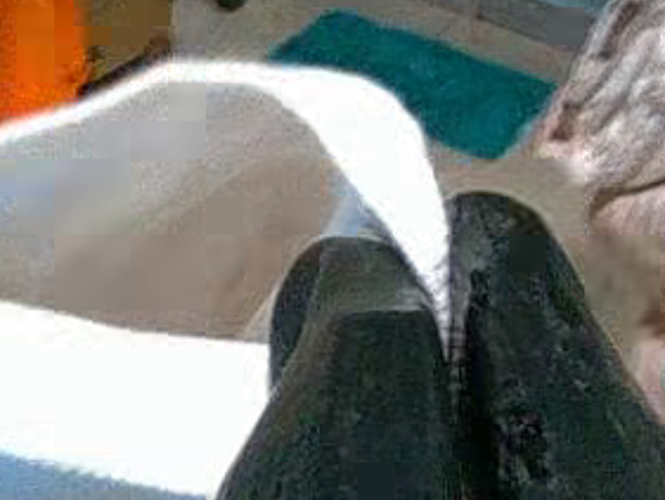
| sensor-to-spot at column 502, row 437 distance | 7 cm |
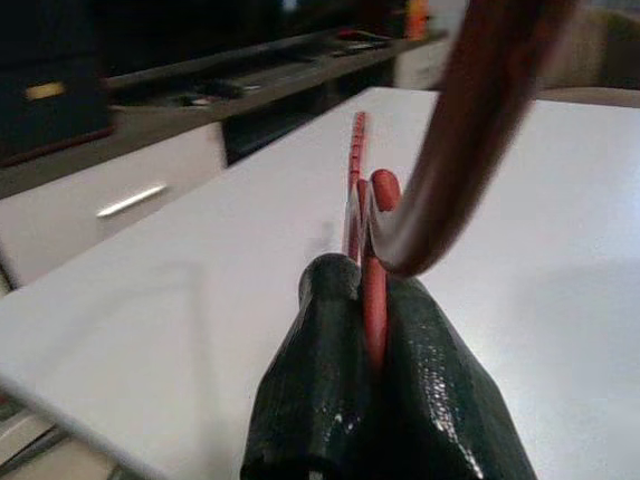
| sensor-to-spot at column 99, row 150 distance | 88 cm |
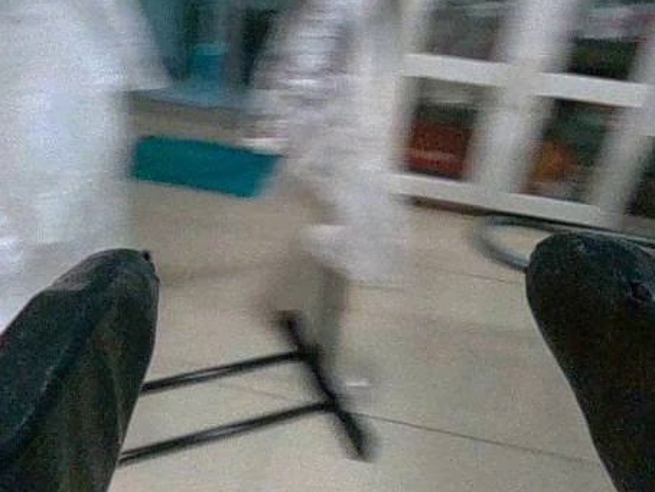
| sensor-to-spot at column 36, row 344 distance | 7 cm |
